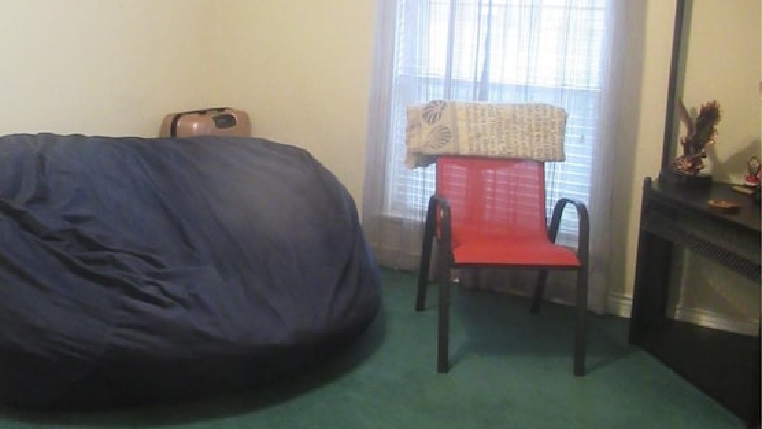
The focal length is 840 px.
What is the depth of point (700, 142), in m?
3.293
